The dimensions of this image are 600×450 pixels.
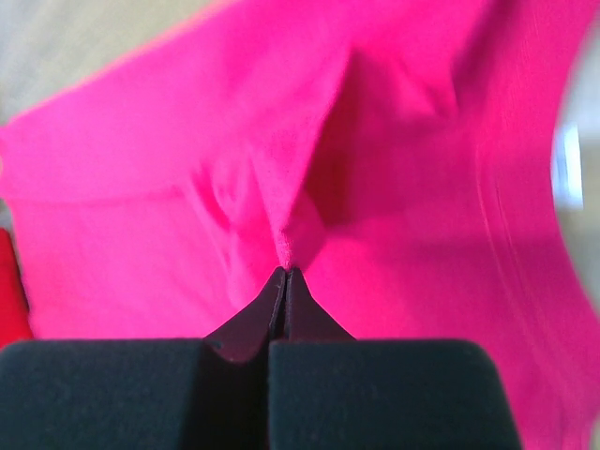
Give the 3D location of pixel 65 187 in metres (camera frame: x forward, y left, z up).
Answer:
(0.404, 0.263, 0.044)

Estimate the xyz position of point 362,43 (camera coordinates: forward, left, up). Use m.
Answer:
(0.181, -0.030, 0.091)

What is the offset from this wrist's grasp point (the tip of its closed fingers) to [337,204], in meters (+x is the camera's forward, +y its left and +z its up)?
(0.053, -0.025, 0.032)

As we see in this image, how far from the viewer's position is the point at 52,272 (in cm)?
46.8

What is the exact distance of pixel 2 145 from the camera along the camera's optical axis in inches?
19.35

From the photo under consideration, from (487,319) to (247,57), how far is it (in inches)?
7.80

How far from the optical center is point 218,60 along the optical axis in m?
0.241

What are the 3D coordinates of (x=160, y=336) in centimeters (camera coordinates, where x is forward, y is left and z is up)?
(33.7, 13.1, -10.1)

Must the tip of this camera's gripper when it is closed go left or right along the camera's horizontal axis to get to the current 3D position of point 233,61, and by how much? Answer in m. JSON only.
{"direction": "left", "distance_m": 0.038}

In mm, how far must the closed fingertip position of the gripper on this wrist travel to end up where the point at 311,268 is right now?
72

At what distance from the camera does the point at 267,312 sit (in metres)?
0.097

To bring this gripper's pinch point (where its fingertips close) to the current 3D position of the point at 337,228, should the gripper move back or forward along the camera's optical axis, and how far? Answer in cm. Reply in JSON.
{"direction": "forward", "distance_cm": 5.6}

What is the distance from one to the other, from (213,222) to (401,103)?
156mm

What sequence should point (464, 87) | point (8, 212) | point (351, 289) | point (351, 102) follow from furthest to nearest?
point (8, 212), point (351, 289), point (351, 102), point (464, 87)

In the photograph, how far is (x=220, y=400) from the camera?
0.046 meters

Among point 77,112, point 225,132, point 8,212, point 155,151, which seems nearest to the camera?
point 225,132

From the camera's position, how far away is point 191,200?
0.910ft

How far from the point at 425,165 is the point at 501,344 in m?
0.089

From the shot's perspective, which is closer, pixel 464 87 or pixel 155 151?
pixel 464 87

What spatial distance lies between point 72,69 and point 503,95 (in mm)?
398

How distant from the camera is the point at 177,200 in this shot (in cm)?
29.0

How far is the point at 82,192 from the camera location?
0.381 meters

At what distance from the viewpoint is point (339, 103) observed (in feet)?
0.621

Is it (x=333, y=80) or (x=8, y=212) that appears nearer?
(x=333, y=80)

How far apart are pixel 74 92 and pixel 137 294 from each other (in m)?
0.210

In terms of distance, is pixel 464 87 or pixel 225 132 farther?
pixel 225 132

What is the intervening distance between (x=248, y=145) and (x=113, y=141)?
0.168 metres
